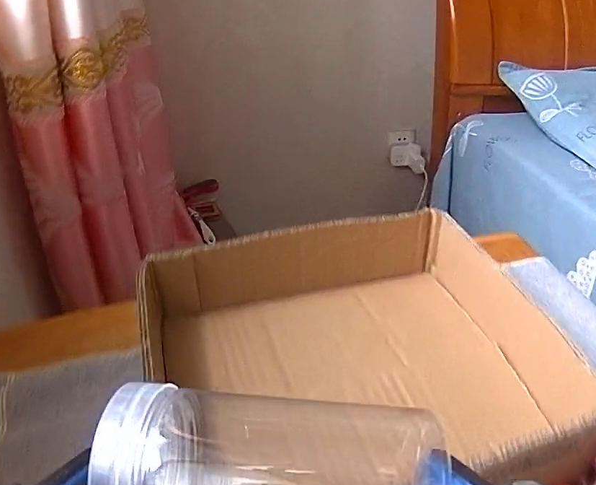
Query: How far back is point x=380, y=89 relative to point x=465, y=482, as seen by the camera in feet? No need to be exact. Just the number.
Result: 4
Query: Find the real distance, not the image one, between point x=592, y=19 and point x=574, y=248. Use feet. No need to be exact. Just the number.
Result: 3
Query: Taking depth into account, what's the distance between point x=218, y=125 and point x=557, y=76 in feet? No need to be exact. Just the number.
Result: 3
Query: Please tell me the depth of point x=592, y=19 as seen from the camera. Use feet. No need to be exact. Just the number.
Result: 4
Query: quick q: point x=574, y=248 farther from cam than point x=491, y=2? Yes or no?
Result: No.
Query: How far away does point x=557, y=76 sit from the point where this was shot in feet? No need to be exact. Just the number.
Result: 4
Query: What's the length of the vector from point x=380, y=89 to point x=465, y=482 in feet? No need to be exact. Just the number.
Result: 5
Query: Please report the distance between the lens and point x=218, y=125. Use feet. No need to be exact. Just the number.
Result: 4
